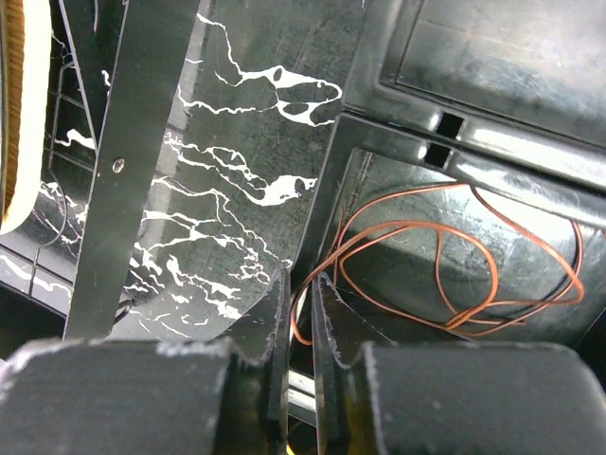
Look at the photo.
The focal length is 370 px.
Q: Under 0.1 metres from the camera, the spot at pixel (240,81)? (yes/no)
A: no
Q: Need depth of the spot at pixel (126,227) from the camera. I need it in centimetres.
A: Estimated at 22.4 centimetres.
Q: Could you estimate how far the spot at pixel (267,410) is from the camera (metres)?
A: Its depth is about 0.070 metres.
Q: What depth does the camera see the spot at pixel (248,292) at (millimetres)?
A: The depth is 253 millimetres.
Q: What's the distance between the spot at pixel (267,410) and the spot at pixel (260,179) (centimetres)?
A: roughly 16.6 centimetres
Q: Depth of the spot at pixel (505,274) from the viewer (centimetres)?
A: It's roughly 20.0 centimetres from the lens.
